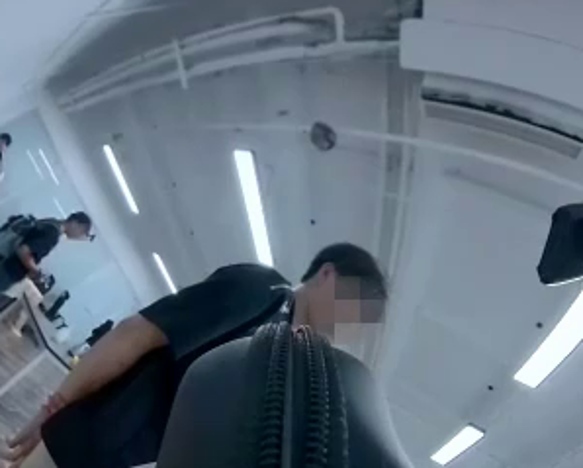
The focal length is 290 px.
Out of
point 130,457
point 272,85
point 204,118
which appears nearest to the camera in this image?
point 130,457

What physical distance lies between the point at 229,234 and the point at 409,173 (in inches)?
101.09

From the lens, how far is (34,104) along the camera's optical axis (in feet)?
11.623

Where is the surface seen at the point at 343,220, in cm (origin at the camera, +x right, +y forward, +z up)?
(52.1, 303.8, 14.5)

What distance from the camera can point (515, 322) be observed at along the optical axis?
7.016 feet

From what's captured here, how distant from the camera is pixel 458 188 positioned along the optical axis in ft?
7.234

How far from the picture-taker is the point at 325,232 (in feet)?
10.618

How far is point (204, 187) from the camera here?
4.074m

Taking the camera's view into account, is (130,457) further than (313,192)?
No

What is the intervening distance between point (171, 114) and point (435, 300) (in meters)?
3.898

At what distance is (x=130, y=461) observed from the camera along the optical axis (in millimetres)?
354

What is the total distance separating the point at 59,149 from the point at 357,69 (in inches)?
172.40

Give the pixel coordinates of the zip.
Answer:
(288, 467)

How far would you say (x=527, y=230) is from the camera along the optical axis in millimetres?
1950

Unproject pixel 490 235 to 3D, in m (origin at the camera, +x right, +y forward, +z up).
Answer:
(1.541, 2.144, 0.051)

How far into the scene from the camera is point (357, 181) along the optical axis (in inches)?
109.37

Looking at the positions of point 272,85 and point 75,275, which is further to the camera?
point 75,275

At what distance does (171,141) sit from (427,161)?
132.29 inches
